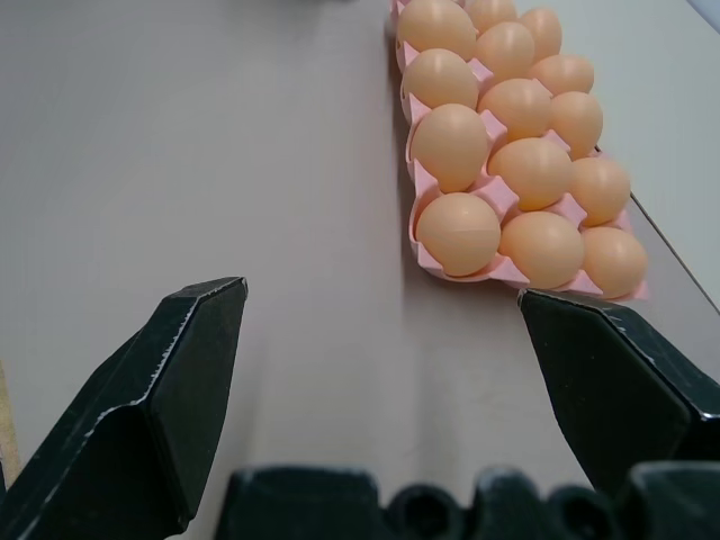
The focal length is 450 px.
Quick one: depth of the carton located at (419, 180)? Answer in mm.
214
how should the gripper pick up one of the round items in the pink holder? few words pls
Gently, with low grip force
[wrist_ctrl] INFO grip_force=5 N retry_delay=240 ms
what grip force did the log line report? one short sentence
The log reports a grip force of 5 N.
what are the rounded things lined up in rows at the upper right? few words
Light brown eggs
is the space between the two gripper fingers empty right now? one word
Yes
